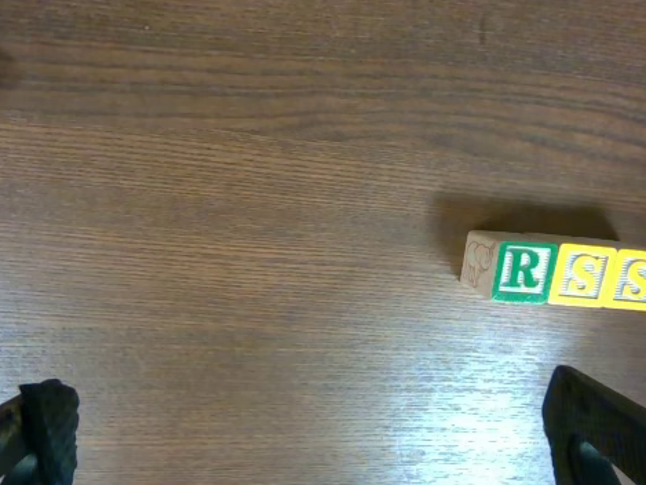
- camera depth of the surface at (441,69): 221 millimetres
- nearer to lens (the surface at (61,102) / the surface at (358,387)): the surface at (61,102)
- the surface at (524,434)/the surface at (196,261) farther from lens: the surface at (524,434)
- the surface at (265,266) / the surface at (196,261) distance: 34 millimetres
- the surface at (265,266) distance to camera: 225 millimetres
